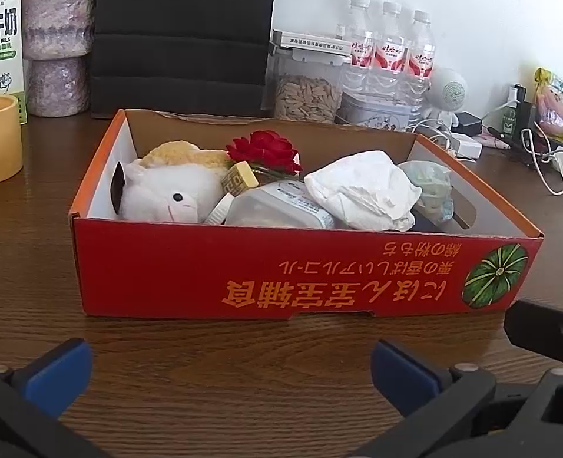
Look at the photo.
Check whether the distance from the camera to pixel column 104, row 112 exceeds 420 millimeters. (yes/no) Yes.
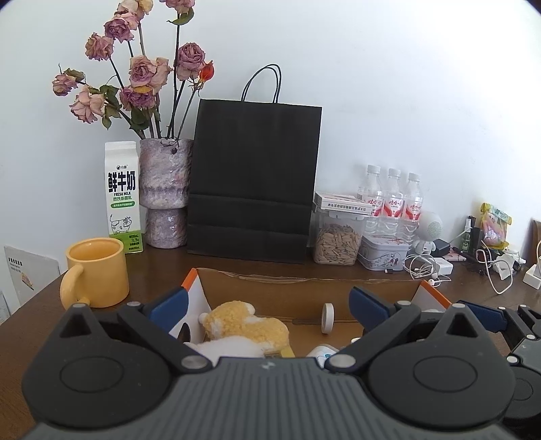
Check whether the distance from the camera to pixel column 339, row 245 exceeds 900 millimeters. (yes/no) No.
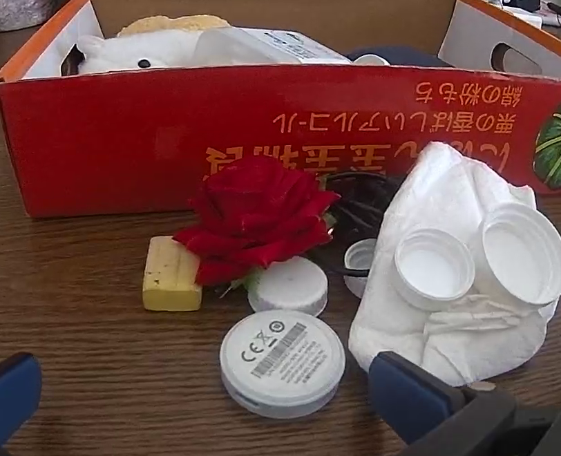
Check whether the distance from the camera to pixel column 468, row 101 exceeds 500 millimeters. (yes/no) No.
